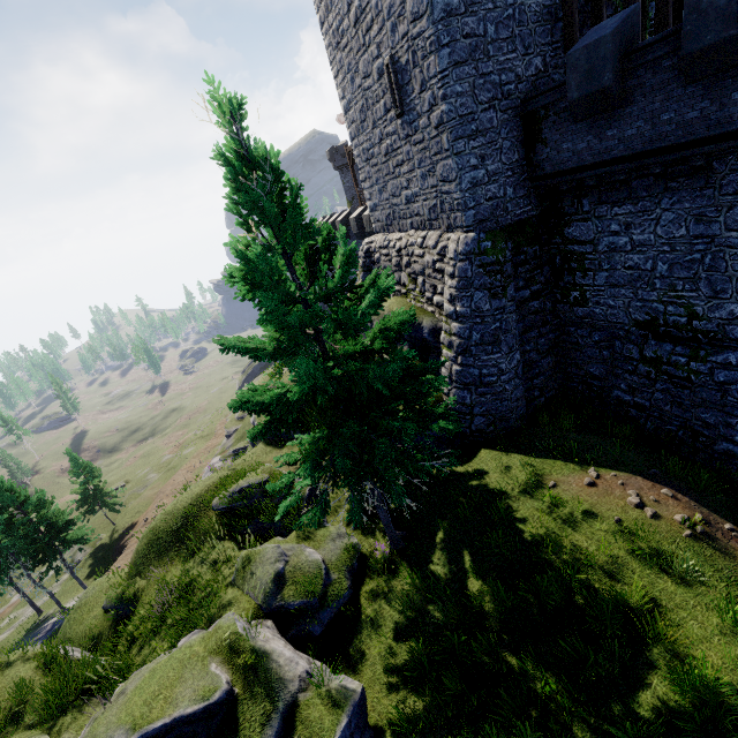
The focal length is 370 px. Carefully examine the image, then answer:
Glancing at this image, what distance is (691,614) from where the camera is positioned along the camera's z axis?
7656 mm

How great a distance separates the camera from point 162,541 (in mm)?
15672

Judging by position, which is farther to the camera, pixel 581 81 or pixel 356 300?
pixel 581 81

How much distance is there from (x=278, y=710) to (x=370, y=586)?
419cm

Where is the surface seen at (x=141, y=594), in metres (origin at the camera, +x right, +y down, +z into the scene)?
(-8.90, 8.81, 14.42)

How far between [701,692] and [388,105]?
19930 millimetres

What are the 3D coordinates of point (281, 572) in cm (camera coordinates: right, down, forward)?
(-266, 622, 1128)

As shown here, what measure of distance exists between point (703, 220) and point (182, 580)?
64.6ft

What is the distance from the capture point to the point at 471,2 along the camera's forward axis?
458 inches

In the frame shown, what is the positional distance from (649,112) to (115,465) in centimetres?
8745

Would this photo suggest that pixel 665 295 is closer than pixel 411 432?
No

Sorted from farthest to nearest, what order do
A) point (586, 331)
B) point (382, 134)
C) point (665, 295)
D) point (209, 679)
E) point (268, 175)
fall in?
point (382, 134) → point (586, 331) → point (665, 295) → point (209, 679) → point (268, 175)

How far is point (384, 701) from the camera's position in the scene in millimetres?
8602

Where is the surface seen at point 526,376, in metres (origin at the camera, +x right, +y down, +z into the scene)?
(6.71, 0.32, 15.72)

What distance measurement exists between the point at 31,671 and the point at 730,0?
2503 cm

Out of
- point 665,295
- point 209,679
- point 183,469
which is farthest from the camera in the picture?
point 183,469

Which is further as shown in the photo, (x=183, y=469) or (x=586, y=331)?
(x=183, y=469)

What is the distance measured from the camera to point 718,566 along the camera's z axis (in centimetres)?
838

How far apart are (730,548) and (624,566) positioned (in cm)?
253

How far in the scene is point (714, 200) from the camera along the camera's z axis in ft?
33.2

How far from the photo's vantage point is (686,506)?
32.4 ft

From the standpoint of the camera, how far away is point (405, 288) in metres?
19.0

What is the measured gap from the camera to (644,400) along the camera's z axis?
13.6 meters
